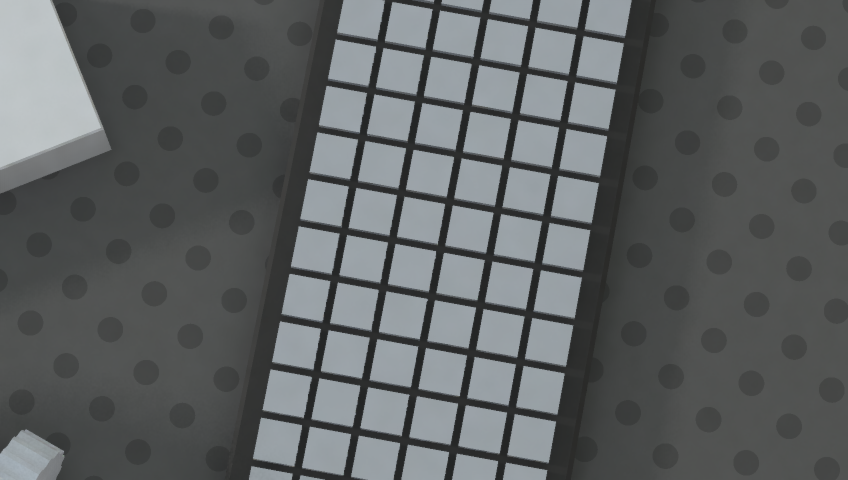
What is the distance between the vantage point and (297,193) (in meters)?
1.325

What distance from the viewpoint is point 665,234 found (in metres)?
1.336

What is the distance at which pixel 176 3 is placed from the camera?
135.5cm

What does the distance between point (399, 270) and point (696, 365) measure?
0.398 feet

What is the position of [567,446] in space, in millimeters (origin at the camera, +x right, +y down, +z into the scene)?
(55, 79, 1304)

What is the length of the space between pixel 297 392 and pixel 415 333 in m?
0.051

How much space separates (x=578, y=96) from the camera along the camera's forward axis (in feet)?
4.364

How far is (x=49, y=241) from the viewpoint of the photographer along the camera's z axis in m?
1.335

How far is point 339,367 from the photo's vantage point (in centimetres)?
130.8

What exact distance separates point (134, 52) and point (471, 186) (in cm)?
14.6

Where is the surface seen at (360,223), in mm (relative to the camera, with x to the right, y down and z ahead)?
(-25, -6, 1319)

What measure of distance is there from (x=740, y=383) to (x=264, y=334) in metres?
0.185

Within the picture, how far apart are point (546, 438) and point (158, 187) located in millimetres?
183

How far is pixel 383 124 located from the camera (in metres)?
1.328

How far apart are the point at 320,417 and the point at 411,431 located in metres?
0.035

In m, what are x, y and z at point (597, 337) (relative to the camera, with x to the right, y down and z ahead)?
(0.067, 0.038, 1.328)

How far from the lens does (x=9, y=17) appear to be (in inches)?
51.88

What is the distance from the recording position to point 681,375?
1324 millimetres
